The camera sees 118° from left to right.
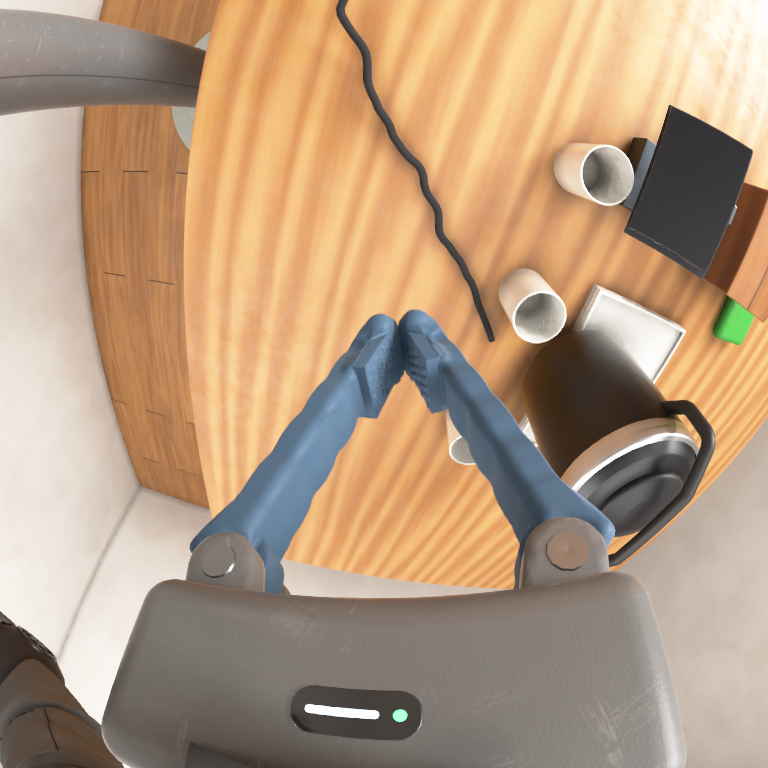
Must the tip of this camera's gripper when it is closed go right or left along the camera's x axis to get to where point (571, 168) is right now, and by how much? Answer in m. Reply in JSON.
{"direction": "right", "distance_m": 0.201}

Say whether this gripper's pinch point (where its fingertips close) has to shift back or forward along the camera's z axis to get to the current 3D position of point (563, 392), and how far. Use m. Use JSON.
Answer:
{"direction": "forward", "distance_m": 0.247}

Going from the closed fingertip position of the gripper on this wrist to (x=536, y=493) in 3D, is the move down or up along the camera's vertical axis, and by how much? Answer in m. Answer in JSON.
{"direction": "down", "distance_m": 0.046}

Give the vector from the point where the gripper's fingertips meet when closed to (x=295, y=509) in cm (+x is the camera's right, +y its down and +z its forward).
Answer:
(-3.5, 5.7, -7.2)

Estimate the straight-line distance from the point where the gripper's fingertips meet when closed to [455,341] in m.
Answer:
0.377

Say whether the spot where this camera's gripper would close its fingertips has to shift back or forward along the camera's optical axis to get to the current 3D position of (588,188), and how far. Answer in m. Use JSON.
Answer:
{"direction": "forward", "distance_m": 0.210}

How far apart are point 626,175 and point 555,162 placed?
93 millimetres

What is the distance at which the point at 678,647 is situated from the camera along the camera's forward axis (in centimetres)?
149.6

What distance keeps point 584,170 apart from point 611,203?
0.085 metres

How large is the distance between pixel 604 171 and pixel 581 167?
9.6 cm

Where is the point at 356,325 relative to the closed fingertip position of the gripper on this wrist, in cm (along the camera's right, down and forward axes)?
(-4.8, -6.4, 35.7)

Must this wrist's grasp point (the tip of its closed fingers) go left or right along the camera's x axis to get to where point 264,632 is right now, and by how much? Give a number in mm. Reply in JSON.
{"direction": "left", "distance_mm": 28}

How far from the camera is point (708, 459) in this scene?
257 mm

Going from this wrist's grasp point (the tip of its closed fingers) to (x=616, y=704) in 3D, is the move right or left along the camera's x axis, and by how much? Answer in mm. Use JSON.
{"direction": "right", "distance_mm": 24}

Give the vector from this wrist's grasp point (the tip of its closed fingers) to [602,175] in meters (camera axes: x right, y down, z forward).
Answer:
(0.271, -0.246, 0.192)

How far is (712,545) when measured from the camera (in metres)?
1.598

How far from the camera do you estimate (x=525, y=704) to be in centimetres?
3.5

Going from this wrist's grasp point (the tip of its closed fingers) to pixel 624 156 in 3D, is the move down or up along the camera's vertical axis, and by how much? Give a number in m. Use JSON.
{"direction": "up", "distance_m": 0.227}

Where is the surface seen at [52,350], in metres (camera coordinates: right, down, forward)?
(-1.401, -0.142, 1.133)

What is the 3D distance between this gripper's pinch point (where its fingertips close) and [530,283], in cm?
31.6
